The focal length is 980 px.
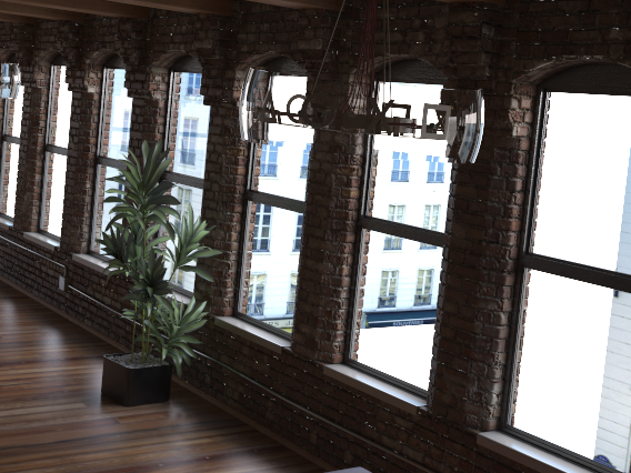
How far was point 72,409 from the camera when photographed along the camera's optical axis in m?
7.55

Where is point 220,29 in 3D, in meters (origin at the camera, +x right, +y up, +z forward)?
(-0.76, 1.66, 7.78)

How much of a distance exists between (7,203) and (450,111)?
10465 millimetres

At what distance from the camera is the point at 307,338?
705 centimetres

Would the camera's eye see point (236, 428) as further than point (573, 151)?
Yes

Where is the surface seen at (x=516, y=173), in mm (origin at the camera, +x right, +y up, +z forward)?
(1136, 357, 5589)

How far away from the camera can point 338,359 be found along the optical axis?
6.95 metres

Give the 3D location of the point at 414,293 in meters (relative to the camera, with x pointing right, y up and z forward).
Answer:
(0.64, -0.37, 6.41)

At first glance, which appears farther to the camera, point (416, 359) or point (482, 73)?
point (416, 359)

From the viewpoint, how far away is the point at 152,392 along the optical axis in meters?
7.86

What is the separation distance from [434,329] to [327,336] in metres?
1.06

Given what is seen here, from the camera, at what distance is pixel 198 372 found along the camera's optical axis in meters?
8.29

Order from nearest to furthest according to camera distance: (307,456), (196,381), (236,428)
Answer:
1. (307,456)
2. (236,428)
3. (196,381)

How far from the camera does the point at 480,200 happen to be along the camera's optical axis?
5.72m

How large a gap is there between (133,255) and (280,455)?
2.12 metres

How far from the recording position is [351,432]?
21.7ft

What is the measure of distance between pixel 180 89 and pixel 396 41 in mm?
3235

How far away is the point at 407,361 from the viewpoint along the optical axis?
21.2 feet

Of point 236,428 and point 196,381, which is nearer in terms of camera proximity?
point 236,428

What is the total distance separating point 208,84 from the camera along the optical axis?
809cm

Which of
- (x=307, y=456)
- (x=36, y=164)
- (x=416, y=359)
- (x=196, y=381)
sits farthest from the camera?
(x=36, y=164)

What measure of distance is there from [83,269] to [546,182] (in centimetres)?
593

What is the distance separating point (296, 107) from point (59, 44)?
790cm
